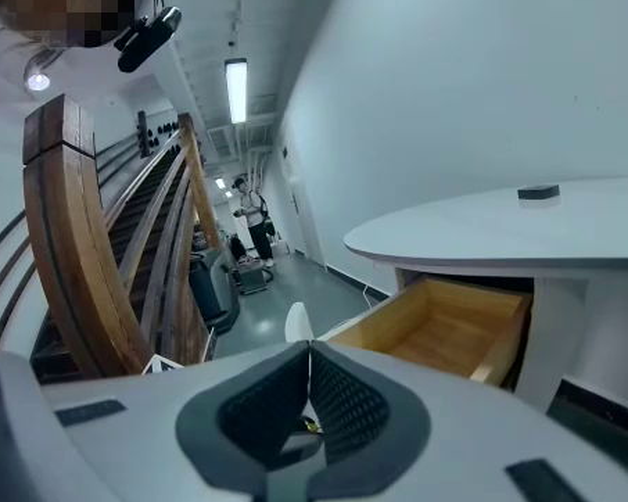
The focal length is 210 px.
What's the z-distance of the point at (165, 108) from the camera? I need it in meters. 4.440 m.
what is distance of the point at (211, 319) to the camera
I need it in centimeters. 161.9 cm.
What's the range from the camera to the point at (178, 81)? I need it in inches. 57.0 in.
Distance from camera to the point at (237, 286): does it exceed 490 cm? No.
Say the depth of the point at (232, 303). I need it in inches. 76.1 in.
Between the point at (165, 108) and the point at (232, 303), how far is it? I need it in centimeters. 616.4 cm.
